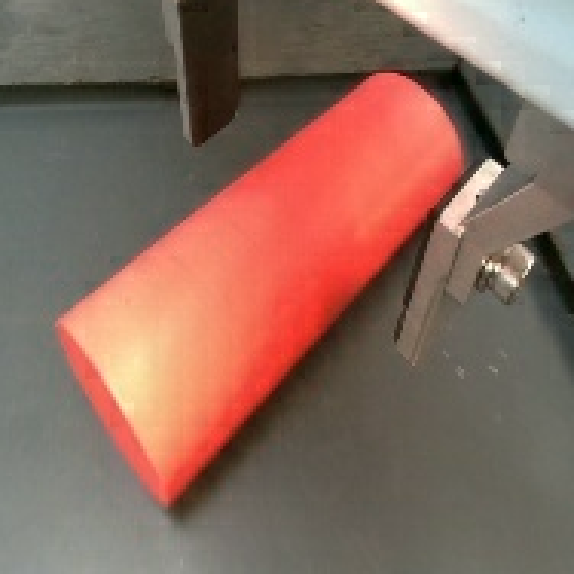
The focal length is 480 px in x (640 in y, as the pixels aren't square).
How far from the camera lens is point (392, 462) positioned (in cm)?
15.3

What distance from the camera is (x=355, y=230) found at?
0.160 m

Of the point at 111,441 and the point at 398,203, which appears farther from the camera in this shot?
the point at 398,203

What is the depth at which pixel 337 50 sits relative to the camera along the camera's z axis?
9.69 inches

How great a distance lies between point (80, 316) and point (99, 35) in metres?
0.136

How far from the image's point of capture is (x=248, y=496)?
14.3 cm

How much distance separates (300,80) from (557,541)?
0.187 metres

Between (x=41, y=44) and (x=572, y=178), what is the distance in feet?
0.722

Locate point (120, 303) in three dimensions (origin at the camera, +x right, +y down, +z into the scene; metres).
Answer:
(-0.046, 0.003, 0.129)

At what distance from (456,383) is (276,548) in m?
0.079

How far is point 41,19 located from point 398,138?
16.6 cm

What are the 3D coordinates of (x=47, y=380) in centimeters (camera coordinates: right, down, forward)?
(-7.9, 2.3, 15.5)

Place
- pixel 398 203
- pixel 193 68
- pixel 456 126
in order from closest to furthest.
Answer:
pixel 193 68 → pixel 398 203 → pixel 456 126

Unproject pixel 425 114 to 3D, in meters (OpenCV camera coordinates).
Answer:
(0.054, -0.050, 0.188)

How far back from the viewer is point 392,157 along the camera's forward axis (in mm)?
176

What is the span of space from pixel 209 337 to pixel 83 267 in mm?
77

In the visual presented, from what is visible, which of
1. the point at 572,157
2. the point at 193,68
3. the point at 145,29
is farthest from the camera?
the point at 145,29

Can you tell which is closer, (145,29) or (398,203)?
(398,203)

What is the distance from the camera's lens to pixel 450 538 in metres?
0.143

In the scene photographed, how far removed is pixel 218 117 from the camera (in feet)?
0.530

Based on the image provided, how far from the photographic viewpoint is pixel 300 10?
239 millimetres

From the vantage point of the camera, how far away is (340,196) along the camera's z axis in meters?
0.161

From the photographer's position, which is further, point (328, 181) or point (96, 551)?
point (328, 181)
